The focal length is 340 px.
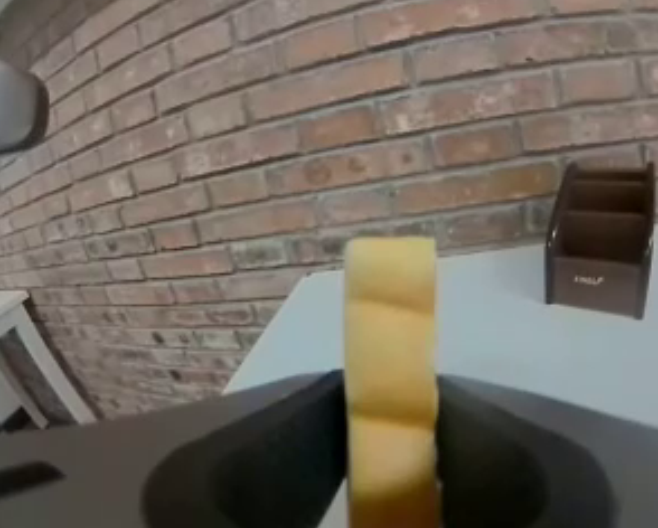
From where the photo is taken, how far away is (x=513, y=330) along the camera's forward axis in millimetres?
311

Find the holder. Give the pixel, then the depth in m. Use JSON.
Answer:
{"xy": [600, 240], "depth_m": 0.261}

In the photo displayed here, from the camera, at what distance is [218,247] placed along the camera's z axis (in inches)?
23.61

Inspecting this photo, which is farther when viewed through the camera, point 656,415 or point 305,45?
point 305,45

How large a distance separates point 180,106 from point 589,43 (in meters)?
0.602

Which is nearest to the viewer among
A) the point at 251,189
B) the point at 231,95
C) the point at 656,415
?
the point at 656,415

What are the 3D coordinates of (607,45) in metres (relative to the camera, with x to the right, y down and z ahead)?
(0.339, -0.267, 0.275)

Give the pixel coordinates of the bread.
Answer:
[388, 426]

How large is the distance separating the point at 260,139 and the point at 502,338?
41.5 cm

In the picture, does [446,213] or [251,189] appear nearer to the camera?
[446,213]

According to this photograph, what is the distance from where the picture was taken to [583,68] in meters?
0.300

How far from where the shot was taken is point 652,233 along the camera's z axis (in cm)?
22.0

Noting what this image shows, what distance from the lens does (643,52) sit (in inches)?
10.23

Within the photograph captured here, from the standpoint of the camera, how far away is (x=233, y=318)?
670 millimetres

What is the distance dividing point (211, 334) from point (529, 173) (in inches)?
26.04

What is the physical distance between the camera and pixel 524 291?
13.89 inches

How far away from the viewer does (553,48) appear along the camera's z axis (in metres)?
0.302

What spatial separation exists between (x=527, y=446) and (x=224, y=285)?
619 millimetres

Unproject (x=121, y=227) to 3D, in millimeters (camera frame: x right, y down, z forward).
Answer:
(-423, -64, 659)
